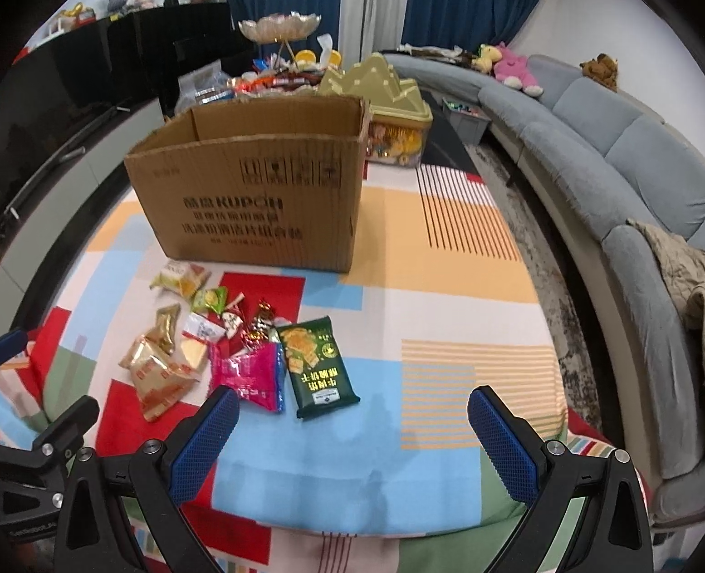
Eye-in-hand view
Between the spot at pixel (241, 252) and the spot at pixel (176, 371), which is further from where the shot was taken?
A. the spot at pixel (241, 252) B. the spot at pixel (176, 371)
A
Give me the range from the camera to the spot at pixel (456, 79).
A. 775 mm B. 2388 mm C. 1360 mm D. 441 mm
C
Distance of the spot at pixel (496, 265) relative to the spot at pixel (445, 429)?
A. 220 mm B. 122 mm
A
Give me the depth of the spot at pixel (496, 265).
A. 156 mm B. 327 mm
B
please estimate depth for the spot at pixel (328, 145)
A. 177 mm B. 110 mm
A
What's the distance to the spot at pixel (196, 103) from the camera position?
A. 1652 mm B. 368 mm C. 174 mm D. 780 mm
B
